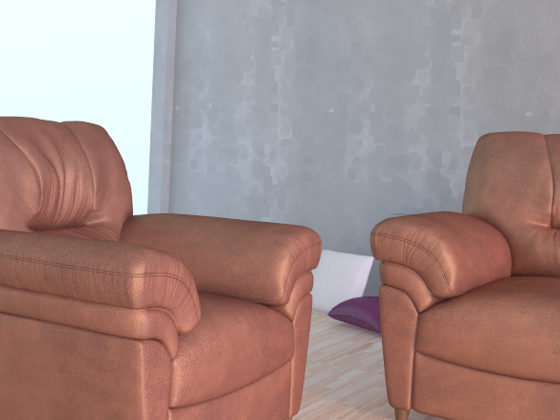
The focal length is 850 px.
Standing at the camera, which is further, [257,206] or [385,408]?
[257,206]

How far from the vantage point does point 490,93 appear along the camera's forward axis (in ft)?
14.1

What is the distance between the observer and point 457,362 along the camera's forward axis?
264 centimetres

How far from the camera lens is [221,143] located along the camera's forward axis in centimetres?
509

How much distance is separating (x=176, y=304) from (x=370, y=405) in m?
1.19

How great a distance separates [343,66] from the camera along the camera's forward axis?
4.69m

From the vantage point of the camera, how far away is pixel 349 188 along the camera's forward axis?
4702 millimetres

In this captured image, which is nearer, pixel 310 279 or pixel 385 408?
pixel 310 279

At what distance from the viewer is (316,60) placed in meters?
4.77

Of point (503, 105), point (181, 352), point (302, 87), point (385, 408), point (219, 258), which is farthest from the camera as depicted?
point (302, 87)

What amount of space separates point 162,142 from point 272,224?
271cm

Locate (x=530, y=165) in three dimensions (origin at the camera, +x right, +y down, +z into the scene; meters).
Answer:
(0.92, -0.17, 3.24)

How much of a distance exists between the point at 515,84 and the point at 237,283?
2.32m

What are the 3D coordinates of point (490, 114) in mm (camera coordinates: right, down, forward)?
(1039, -477, 4320)

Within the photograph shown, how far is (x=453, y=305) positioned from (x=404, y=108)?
205 cm

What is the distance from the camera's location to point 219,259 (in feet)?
8.35

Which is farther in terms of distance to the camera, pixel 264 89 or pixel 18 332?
pixel 264 89

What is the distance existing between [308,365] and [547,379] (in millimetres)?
1102

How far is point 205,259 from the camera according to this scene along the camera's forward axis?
257cm

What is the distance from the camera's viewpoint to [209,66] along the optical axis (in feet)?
16.8

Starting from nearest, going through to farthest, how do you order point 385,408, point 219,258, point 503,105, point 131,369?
point 131,369 → point 219,258 → point 385,408 → point 503,105

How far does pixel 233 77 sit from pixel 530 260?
244 cm

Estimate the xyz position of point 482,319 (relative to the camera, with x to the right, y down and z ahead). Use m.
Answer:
(0.60, 0.32, 2.59)
